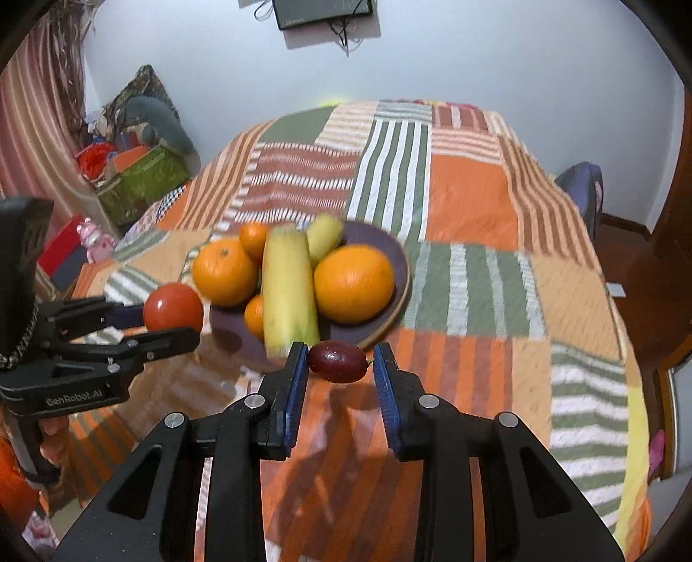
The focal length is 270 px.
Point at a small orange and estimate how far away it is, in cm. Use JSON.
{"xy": [253, 233], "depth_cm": 22.4}
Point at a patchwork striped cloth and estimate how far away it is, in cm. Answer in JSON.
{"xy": [510, 320], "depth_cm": 18.1}
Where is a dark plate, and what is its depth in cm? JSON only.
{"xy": [229, 330], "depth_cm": 22.5}
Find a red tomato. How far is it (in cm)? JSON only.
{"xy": [174, 305], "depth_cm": 14.8}
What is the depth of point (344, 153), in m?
0.395
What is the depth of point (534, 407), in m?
0.132
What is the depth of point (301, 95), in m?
0.996
